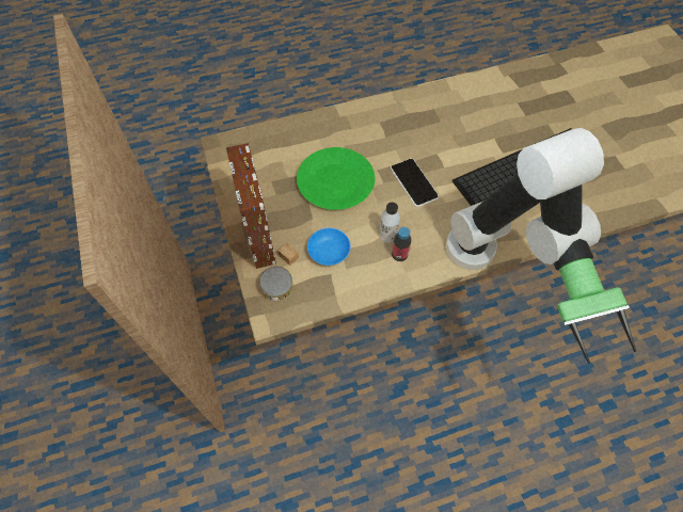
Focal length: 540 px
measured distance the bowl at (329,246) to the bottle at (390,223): 0.2 m
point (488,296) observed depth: 2.1 m
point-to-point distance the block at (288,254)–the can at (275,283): 0.1 m
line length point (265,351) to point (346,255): 0.8 m
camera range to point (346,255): 1.4 m
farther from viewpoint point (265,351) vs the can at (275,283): point (265,351)
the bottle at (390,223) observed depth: 1.4 m
